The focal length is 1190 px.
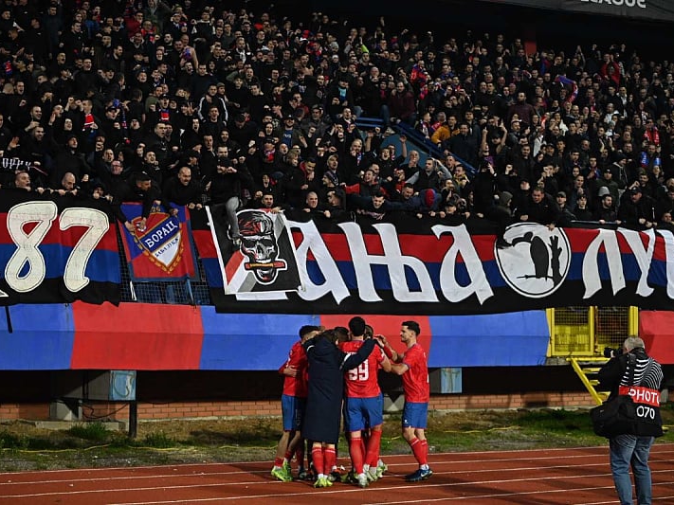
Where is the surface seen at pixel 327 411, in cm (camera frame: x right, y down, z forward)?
(-11, 179, 1333)

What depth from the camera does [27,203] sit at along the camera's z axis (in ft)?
49.6

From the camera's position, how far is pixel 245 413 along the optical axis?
1844 cm

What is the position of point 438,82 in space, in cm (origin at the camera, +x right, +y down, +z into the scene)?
(211, -353, 2475)

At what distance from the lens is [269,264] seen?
664 inches

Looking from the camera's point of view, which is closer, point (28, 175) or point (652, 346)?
point (28, 175)

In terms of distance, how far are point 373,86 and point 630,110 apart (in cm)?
704

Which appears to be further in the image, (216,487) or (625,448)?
(216,487)

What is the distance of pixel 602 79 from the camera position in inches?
1140

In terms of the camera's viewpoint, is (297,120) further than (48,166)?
Yes

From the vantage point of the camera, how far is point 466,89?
81.9 feet

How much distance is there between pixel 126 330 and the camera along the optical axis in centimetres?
1567

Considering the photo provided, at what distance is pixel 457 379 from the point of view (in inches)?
757

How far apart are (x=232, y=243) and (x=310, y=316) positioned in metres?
1.61

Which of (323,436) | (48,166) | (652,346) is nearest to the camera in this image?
(323,436)

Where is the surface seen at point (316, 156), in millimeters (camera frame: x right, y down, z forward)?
(-336, -1544, 19172)

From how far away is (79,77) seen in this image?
18520 millimetres

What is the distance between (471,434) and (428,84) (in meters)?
8.75

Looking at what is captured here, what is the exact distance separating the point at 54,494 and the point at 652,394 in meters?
6.26

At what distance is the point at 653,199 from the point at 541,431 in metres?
4.86

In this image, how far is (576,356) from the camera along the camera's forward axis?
64.8 feet

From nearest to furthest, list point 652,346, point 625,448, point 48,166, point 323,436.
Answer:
1. point 625,448
2. point 323,436
3. point 48,166
4. point 652,346

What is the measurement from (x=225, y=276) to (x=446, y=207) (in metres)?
4.55
